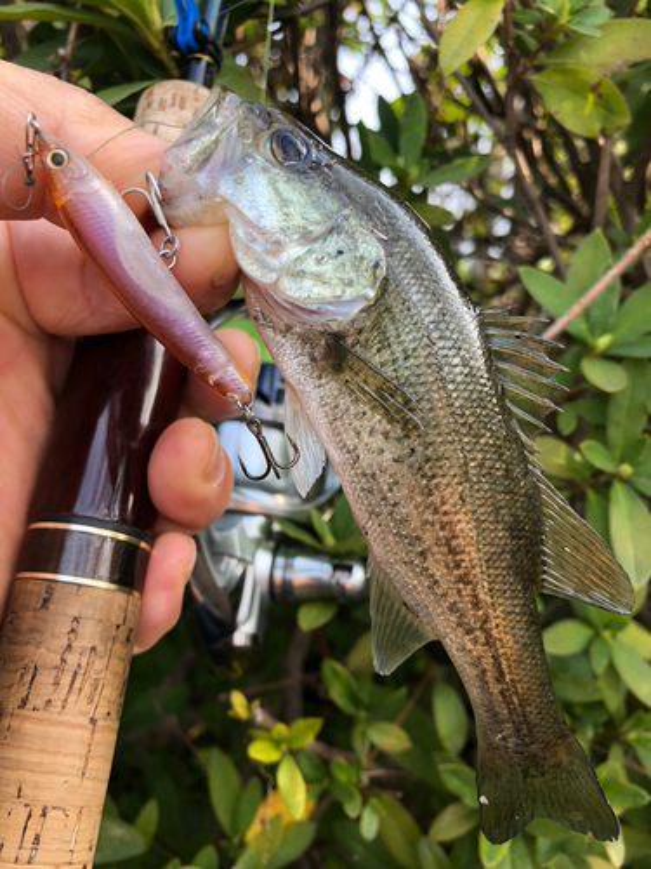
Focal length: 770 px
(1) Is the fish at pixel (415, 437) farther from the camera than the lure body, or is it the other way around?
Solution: The fish.
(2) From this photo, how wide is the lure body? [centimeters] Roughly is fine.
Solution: 1 cm.
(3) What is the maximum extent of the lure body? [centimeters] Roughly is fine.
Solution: 6 cm.
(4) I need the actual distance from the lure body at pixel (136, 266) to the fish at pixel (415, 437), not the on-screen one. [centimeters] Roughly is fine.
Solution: 6 cm.
